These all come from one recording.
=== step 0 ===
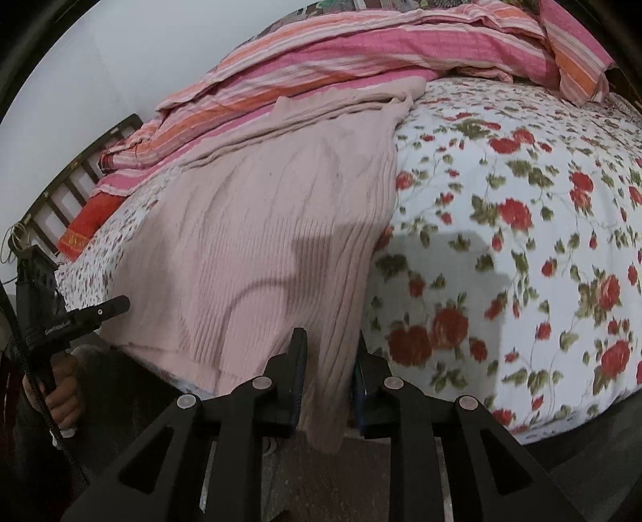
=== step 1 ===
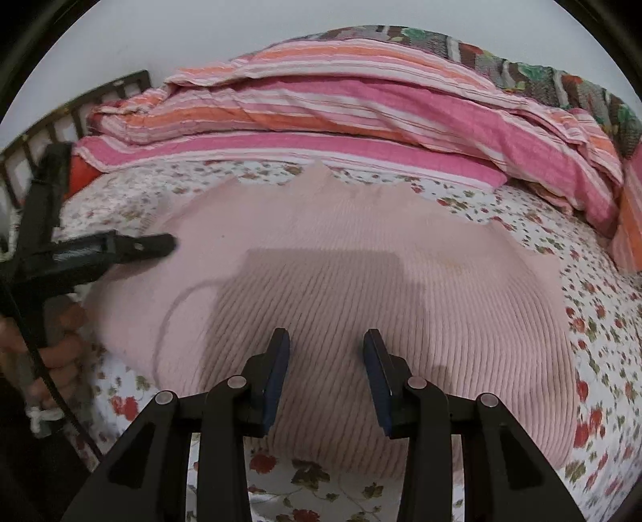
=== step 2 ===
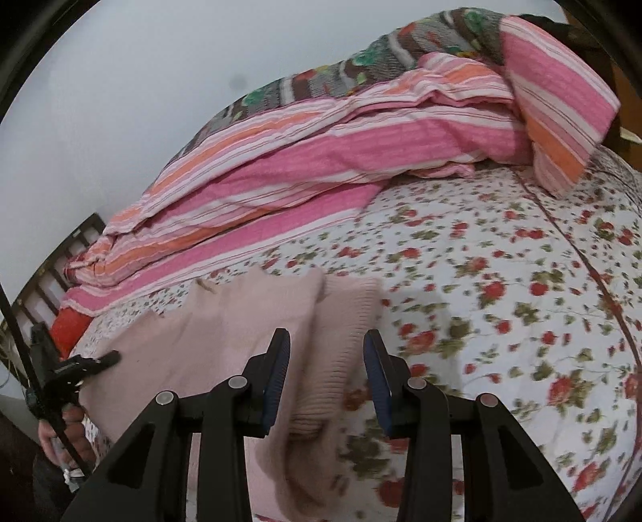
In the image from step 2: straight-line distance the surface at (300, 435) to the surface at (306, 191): 37.7 cm
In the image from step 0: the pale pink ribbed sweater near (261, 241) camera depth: 15.9 cm
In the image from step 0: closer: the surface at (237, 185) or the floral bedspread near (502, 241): The floral bedspread near (502, 241)
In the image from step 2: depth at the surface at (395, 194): 39.0 cm
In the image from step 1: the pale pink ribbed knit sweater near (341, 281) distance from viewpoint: 15.7 cm
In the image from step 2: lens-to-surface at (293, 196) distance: 42.2 cm
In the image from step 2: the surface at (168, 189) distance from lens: 44.4 cm
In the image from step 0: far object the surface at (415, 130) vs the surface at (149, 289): The surface at (149, 289)
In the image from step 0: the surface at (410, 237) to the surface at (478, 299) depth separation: 2.2 cm
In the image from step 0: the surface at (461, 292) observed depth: 10.4 cm
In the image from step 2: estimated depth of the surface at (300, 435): 12.9 cm
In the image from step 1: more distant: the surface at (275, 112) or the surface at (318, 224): The surface at (275, 112)
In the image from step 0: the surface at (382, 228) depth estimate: 12.5 cm
